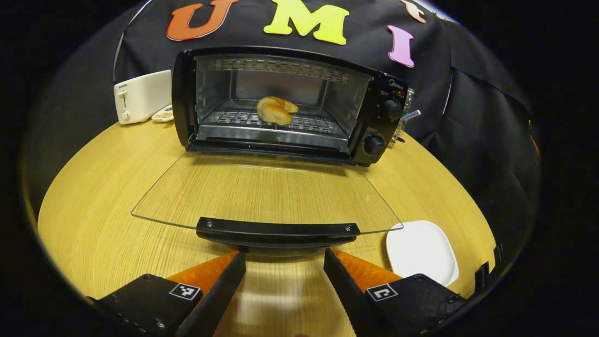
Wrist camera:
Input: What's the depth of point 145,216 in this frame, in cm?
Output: Roughly 13.1 centimeters from the viewpoint.
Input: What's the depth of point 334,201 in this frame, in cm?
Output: It's 21.7 centimeters away.
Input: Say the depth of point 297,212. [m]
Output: I'd estimate 0.191 meters.
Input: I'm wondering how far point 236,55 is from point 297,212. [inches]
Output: My estimate is 9.0 inches.
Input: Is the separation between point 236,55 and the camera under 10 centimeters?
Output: no
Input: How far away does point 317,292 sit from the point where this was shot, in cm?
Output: Somewhere near 11.4 centimeters.
